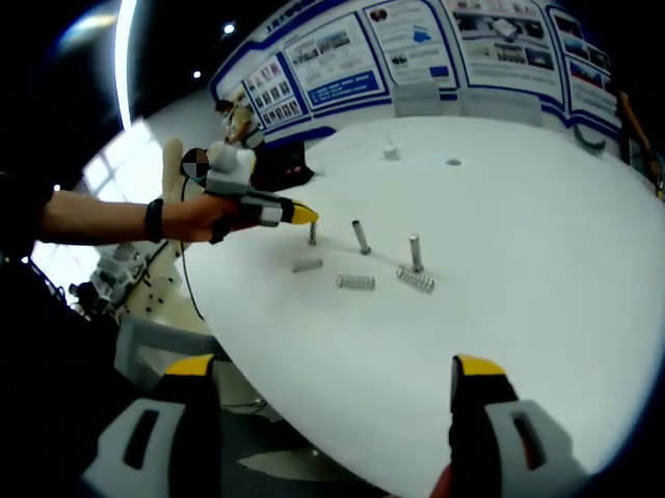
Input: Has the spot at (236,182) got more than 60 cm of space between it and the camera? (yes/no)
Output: no
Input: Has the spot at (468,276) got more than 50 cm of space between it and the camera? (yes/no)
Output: no
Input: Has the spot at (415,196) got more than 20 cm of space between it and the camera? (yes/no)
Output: yes
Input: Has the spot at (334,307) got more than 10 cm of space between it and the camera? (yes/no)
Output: yes
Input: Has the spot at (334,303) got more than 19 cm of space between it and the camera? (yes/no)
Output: yes
